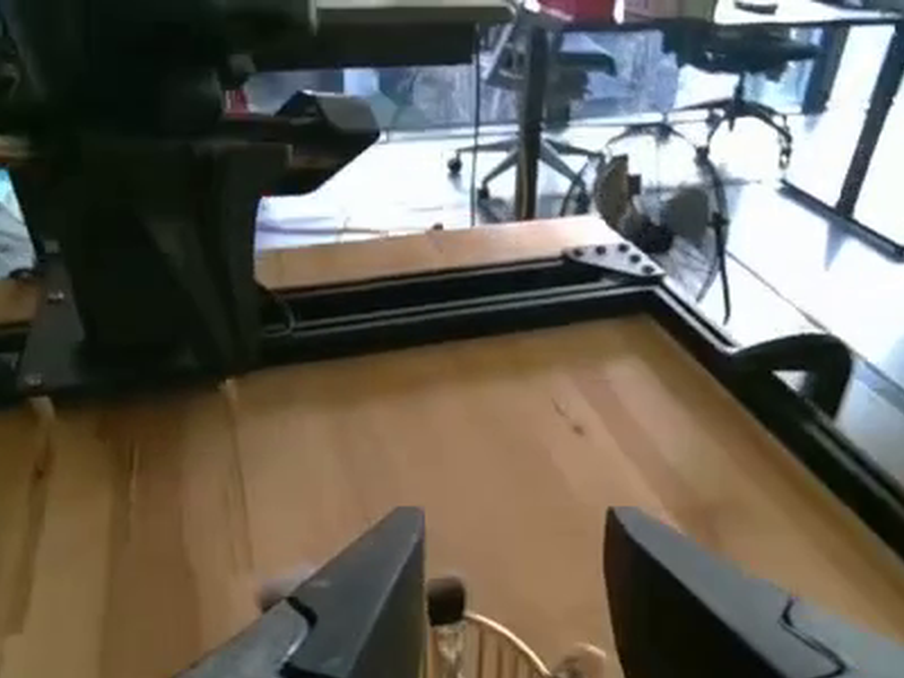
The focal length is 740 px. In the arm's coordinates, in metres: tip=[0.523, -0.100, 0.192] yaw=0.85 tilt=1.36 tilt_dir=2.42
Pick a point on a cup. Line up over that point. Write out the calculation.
Cup: at (498, 676)
Where the gripper would land: below the image
Error right in the image: about 0.006 m
Error up in the image: about 0.111 m
Image right, in the arm's axes = (cos(yaw), sin(yaw)) = (cos(0.85), sin(0.85)) = (0.660, 0.751)
Image up, in the arm's axes = (-sin(yaw), cos(yaw)) = (-0.751, 0.660)
Move = error right * image right + error up * image up = 0.006 * (0.660, 0.751) + 0.111 * (-0.751, 0.660) = (-0.079, 0.078) m
Target = tip + move = (0.523, -0.100) + (-0.079, 0.078) = (0.444, -0.022) m
Distance to move = sqrt((-0.079)^2 + 0.078^2) = 0.111 m
Lined up already (within 0.02 m)? 0.111 >= 0.02, so no
